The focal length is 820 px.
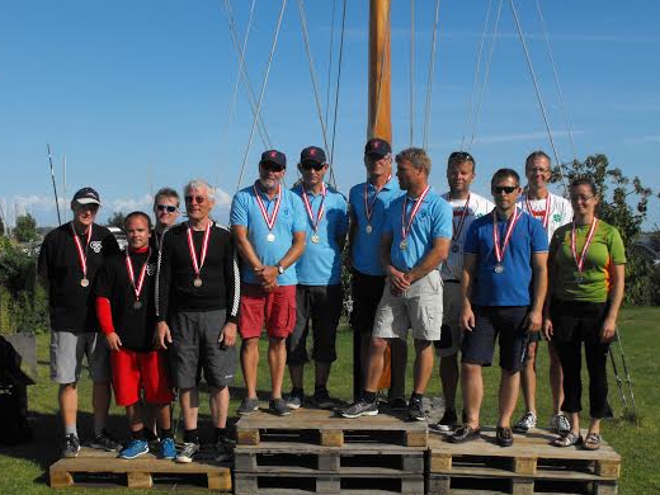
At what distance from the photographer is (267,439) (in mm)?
5768

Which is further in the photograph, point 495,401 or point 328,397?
point 495,401

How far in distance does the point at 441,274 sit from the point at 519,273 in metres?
0.71

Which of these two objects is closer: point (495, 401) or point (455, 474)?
point (455, 474)

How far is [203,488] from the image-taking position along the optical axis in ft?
18.2

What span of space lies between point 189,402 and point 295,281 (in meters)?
1.12

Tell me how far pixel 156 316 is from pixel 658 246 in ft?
126

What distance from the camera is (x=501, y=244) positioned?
5471mm

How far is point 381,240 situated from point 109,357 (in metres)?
2.11

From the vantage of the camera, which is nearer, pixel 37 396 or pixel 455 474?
pixel 455 474

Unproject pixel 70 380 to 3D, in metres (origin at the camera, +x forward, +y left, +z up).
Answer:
(5.87, 1.84, -0.94)

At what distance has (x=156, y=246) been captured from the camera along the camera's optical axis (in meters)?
5.75

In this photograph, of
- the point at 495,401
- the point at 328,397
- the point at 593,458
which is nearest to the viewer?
the point at 593,458

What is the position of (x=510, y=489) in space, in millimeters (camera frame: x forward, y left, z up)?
(5370, -1188, -1588)

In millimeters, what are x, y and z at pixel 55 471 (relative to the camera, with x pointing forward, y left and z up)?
(5550, 1844, -1504)

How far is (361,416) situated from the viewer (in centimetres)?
570

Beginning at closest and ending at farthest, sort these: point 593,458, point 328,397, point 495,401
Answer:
point 593,458
point 328,397
point 495,401

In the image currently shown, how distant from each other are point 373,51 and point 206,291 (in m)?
3.13

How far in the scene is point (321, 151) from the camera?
6.05 m

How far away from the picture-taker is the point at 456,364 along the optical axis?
6.16 metres

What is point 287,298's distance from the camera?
5.89 metres

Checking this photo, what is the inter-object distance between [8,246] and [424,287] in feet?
35.0

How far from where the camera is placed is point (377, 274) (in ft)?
19.5
